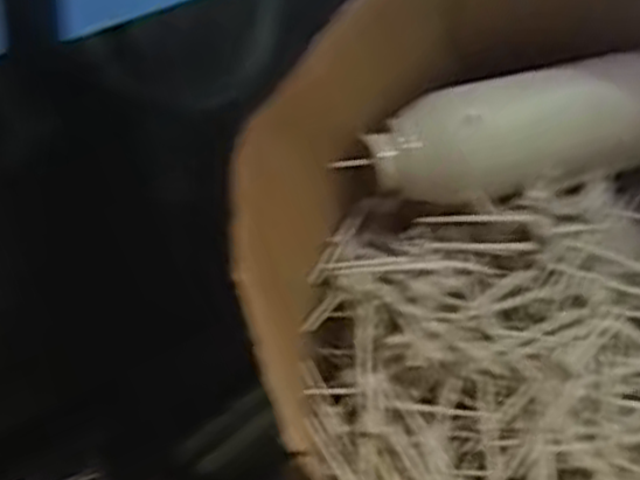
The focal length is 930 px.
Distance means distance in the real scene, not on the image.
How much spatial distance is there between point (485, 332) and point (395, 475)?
0.590 ft

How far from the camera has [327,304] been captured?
41.25 inches

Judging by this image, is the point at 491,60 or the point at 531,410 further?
the point at 491,60

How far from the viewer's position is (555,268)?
95.4cm

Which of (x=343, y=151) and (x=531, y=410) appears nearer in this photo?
(x=531, y=410)

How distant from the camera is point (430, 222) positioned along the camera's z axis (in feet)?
3.487

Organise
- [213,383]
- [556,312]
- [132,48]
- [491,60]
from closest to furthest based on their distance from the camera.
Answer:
[132,48] < [556,312] < [491,60] < [213,383]

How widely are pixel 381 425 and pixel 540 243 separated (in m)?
0.269

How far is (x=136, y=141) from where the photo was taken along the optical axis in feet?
3.139

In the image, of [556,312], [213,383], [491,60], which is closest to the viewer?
[556,312]

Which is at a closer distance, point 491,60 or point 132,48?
point 132,48

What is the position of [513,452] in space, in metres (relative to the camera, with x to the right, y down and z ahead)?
(0.183, 0.202, 0.875)

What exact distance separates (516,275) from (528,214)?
8.1cm

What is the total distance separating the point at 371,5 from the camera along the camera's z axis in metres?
0.913

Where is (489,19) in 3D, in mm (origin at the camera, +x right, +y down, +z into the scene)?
(185, -240, 1007)

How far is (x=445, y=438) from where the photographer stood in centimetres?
94.2

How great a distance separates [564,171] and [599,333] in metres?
0.197

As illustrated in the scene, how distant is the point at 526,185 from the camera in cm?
101.6

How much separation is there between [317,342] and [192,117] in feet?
0.962

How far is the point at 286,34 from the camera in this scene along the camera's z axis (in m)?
0.901

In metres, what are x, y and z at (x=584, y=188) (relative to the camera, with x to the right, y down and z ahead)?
(0.296, -0.058, 1.030)

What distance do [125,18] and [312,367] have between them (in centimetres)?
54.6

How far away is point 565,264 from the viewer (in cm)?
96.5
